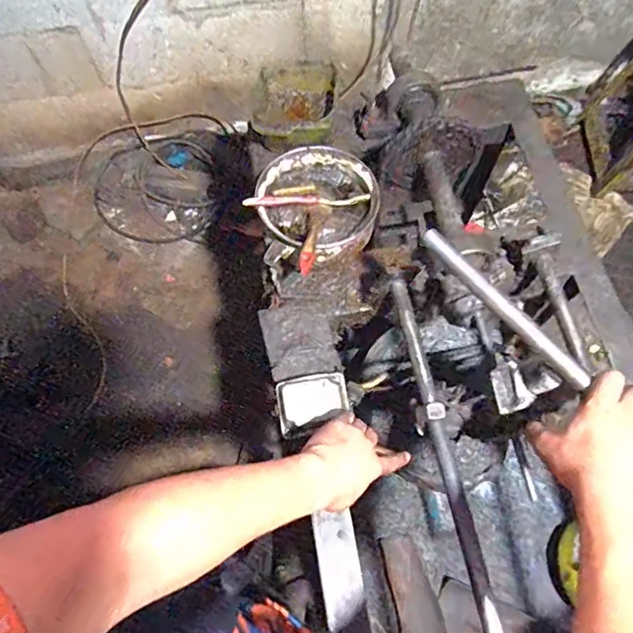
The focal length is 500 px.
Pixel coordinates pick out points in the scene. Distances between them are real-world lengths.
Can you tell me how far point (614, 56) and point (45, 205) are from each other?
1922 mm

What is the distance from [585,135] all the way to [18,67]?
67.81 inches

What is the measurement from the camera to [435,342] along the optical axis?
3.173 feet

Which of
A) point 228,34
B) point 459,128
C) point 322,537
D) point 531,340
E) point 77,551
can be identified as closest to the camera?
point 77,551

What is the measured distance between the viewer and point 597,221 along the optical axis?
161.2 cm

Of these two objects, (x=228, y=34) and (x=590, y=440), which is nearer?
(x=590, y=440)

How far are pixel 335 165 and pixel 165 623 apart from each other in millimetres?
637

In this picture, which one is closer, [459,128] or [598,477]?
[598,477]

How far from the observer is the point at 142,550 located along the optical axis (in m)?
0.314

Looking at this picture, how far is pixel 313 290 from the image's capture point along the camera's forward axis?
762 millimetres

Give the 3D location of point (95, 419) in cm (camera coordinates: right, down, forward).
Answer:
(-59.4, 27.7, 135.9)

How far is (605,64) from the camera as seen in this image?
66.02 inches

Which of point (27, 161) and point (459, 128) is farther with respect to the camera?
point (27, 161)

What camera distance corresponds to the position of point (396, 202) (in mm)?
761

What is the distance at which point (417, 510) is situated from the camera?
99.8 centimetres

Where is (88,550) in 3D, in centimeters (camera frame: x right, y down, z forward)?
(-13.3, 13.7, 29.4)

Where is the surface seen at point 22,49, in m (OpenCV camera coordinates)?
(-0.768, -0.699, 1.320)

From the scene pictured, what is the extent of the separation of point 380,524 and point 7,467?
89.2 cm

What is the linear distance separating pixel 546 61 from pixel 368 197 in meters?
1.286

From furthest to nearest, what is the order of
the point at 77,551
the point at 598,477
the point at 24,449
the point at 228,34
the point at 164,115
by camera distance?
the point at 164,115
the point at 228,34
the point at 24,449
the point at 598,477
the point at 77,551

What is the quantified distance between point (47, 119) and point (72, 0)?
1.302ft

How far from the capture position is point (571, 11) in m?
1.477

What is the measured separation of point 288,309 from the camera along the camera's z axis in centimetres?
73.4
